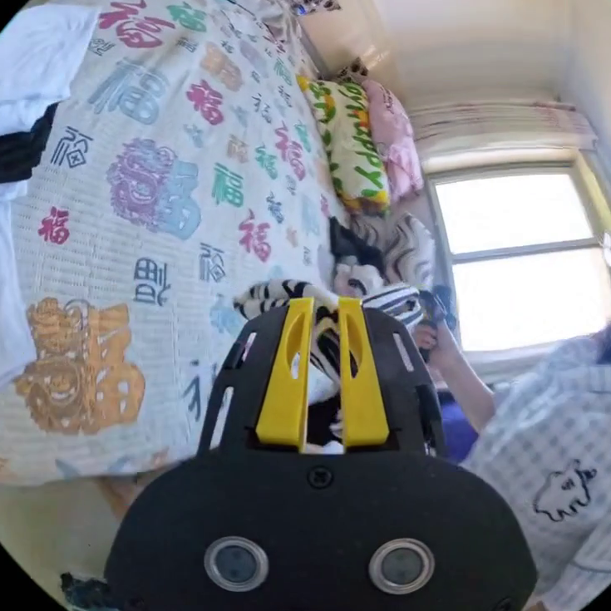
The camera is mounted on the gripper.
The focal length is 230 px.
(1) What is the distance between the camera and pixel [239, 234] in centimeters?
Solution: 53.9 cm
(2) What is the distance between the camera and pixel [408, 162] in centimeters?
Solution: 124.8 cm
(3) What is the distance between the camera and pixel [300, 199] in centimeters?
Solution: 83.6 cm
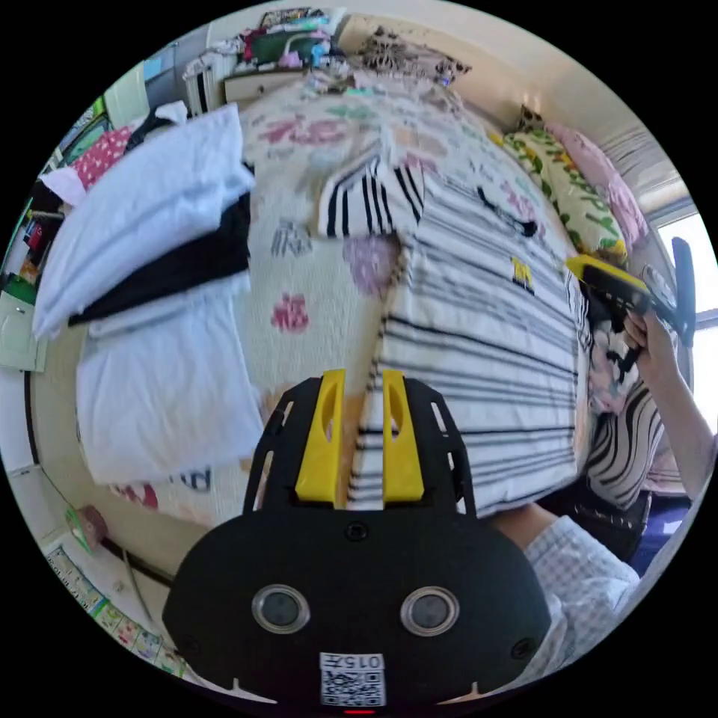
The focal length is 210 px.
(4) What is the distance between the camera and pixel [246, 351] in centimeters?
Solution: 23.7 cm
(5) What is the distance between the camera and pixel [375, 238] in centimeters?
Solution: 29.3 cm
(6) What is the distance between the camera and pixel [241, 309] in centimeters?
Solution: 23.8 cm
